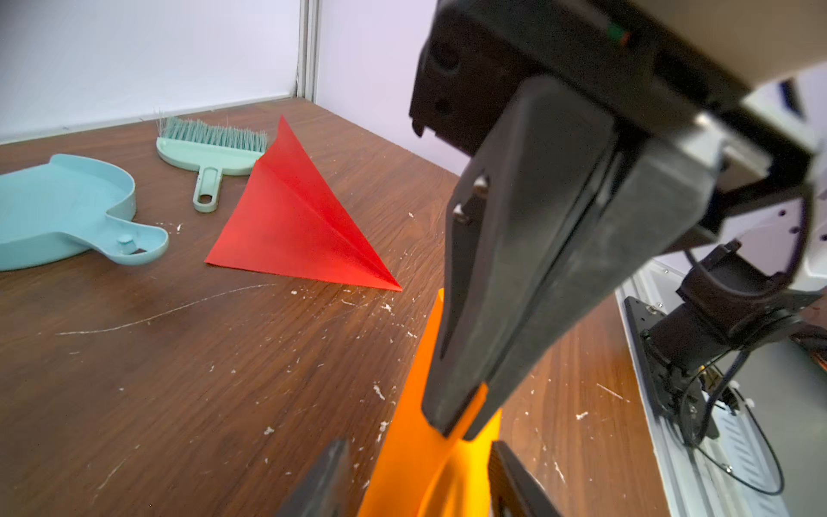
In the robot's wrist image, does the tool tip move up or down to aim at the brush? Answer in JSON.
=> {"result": "up"}
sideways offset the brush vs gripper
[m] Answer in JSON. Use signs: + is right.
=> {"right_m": -0.251}
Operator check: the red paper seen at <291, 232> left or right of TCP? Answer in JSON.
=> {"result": "left"}
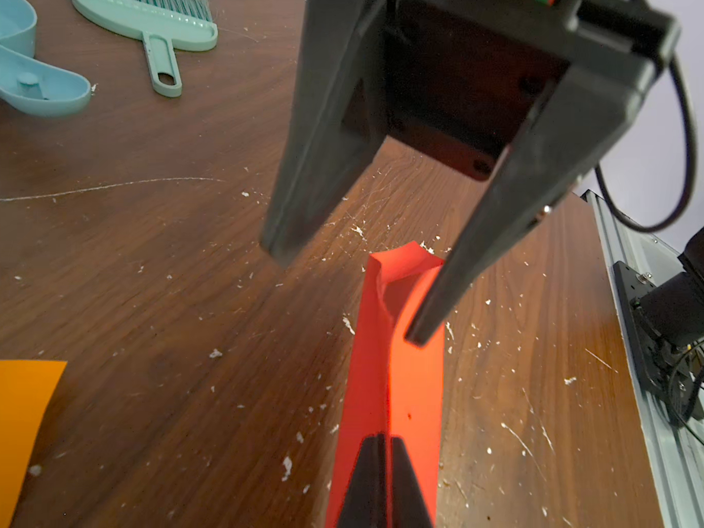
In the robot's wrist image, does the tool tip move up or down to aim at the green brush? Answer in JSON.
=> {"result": "up"}
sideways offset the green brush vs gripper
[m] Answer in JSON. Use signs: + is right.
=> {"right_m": -0.220}
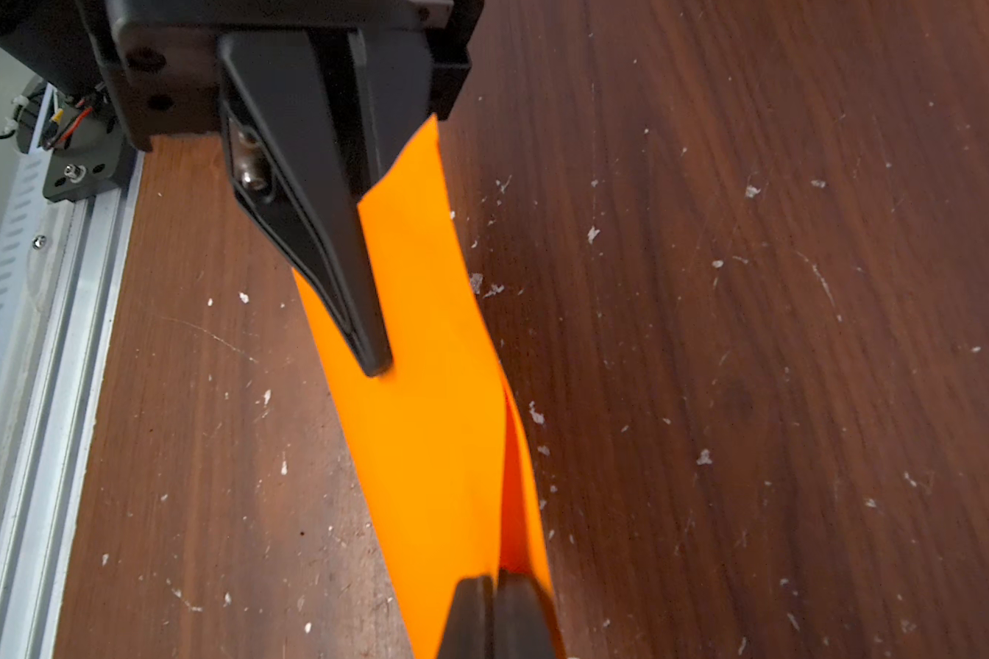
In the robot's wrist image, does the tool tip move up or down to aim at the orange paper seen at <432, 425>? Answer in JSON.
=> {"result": "up"}
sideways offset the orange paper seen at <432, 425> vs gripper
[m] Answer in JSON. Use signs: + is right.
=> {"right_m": -0.010}
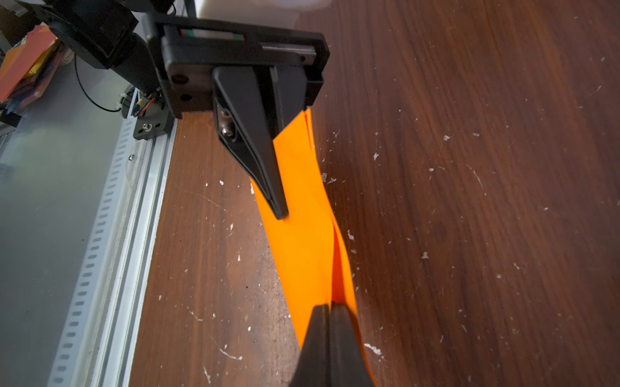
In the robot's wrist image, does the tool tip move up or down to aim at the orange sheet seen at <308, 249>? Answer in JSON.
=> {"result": "up"}
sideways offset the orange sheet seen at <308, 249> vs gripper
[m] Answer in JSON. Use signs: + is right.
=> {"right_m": -0.006}
